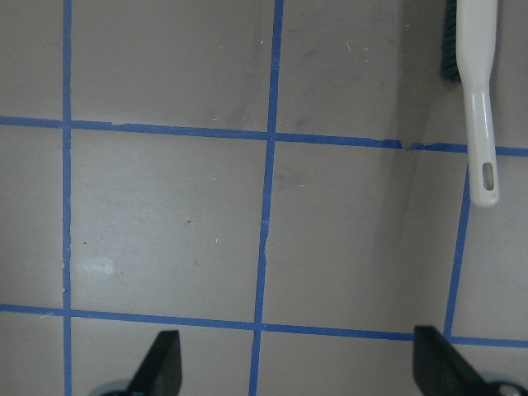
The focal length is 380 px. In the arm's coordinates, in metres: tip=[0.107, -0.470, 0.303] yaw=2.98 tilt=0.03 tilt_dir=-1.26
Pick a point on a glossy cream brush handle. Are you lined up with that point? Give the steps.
Glossy cream brush handle: pixel (475, 14)
Spot straight below the gripper: (281, 228)
Error right in the image: about 0.193 m
Error up in the image: about 0.219 m
Image right, in the arm's axes = (cos(yaw), sin(yaw)) = (cos(2.98), sin(2.98)) = (-0.987, 0.161)
Image up, in the arm's axes = (-sin(yaw), cos(yaw)) = (-0.161, -0.987)
Move = error right * image right + error up * image up = 0.193 * (-0.987, 0.161) + 0.219 * (-0.161, -0.987) = (-0.226, -0.185) m
New position = tip + move = (0.107, -0.470) + (-0.226, -0.185) = (-0.119, -0.655) m
Distance to move = sqrt((-0.226)^2 + (-0.185)^2) = 0.292 m
Lined up (within 0.02 m)? 0.292 >= 0.02, so no
